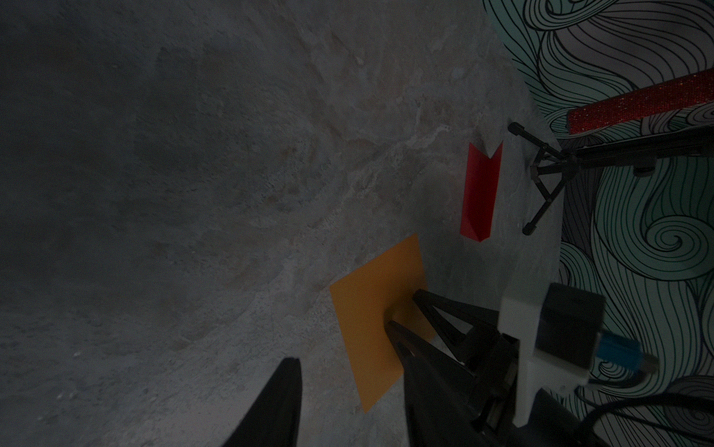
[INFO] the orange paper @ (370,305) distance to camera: 9 inches
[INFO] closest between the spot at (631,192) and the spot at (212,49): the spot at (212,49)
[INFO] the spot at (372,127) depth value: 9 inches
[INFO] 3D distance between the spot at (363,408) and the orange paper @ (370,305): 3 inches
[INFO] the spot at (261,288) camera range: 7 inches
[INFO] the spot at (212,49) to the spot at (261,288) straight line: 6 inches
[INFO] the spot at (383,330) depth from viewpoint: 9 inches
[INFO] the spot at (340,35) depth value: 8 inches
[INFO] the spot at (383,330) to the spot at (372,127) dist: 7 inches
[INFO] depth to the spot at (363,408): 9 inches
